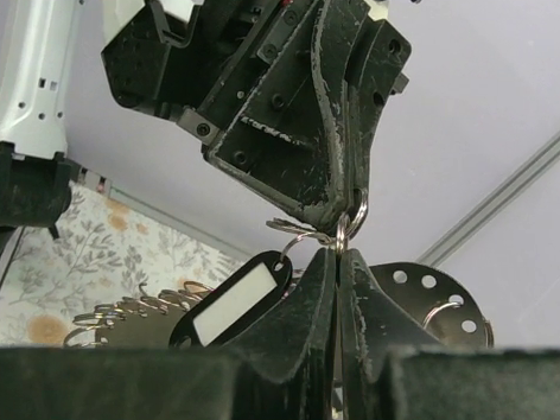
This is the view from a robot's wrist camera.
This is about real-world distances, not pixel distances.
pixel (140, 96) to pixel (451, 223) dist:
32.5 in
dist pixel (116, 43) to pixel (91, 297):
13.9 in
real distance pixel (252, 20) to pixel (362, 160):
6.3 in
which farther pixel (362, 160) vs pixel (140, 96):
pixel (140, 96)
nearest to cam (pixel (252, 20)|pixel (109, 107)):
pixel (252, 20)
